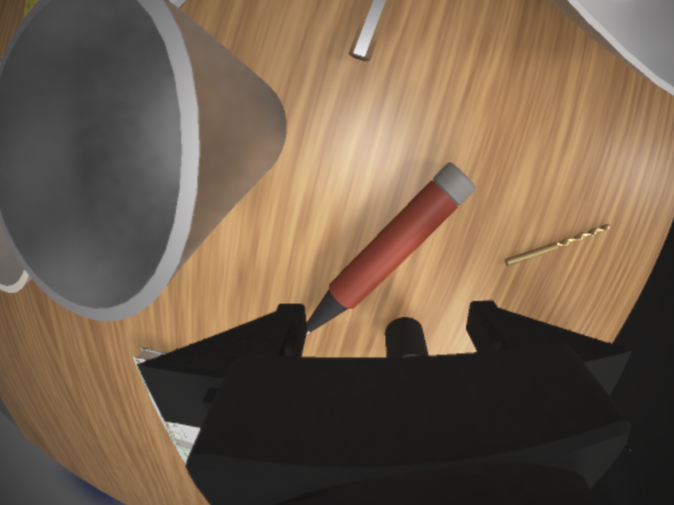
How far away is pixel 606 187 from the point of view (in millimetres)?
118

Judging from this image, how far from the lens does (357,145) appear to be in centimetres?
12.6

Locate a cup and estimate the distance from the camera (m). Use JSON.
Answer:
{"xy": [120, 141], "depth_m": 0.091}

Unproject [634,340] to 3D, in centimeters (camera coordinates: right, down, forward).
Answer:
(50.1, 15.6, 37.5)

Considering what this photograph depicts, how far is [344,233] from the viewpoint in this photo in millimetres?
141

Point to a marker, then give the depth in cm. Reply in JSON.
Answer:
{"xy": [394, 243], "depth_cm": 12.5}

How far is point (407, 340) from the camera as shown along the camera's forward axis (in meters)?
0.136

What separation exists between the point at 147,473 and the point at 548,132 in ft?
1.513

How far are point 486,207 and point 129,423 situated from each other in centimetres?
32.3

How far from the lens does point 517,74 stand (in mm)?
107

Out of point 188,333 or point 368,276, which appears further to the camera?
point 188,333

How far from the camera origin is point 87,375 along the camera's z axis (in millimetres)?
209

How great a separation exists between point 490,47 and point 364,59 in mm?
53

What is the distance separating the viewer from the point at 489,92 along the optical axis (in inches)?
4.40

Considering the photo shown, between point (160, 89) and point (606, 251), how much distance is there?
0.217m

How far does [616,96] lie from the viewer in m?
0.101

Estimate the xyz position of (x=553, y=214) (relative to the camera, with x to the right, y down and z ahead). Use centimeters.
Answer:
(10.0, -1.7, 12.7)

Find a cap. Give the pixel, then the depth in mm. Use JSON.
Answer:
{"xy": [404, 339], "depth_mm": 137}
